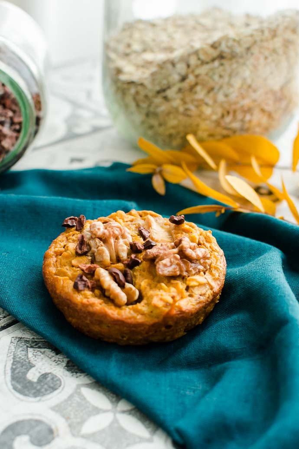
How far does the yellow leaf at [208, 189] lie from the point of view of this shot? No need to be exact.
Answer: 39 centimetres
depth from camera for the chopped walnut at [108, 241]
No need to be exact.
Answer: 32 centimetres
I need to know which of the walnut half at [179, 258] and point [217, 14] is farther from the camera.
Answer: point [217, 14]
Estimate the distance between the camera and point [37, 371]. No need to be exact.
Answer: 29 centimetres
How far from the camera would you say the round baked pastry is? No need to be exact.
Answer: 31 centimetres
